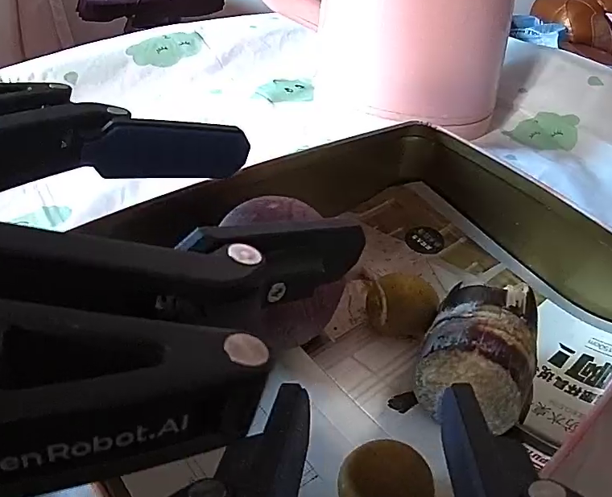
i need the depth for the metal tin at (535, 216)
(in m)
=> Close to 0.206 metres.
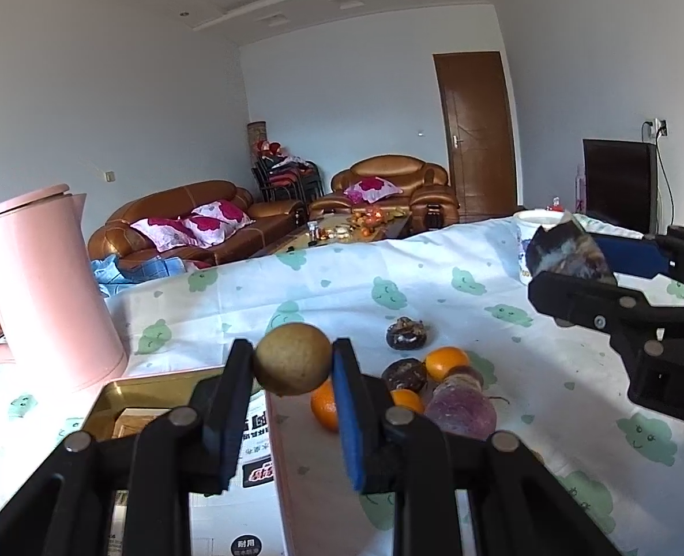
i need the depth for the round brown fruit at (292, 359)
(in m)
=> Close to 0.108 metres.
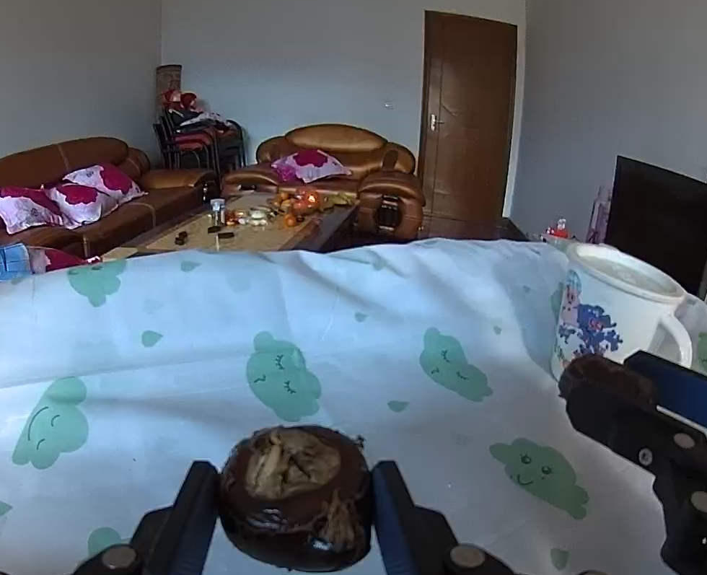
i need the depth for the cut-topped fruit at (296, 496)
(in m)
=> Close to 0.097 metres.
